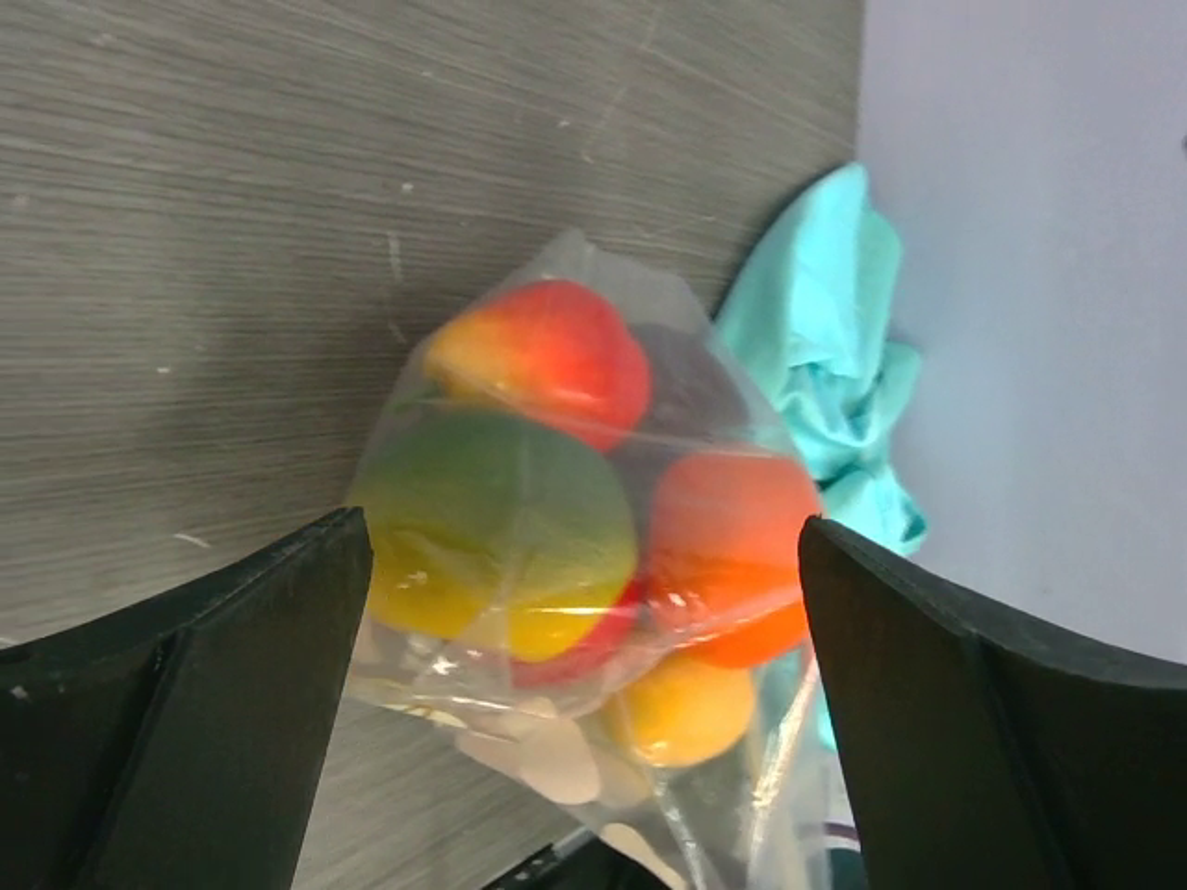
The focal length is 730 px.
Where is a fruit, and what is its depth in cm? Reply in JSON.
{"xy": [549, 353], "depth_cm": 21.3}
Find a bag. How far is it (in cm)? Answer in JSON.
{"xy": [587, 499], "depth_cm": 17.8}
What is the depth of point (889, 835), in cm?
10.5
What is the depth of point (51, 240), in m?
0.18
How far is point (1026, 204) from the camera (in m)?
0.50
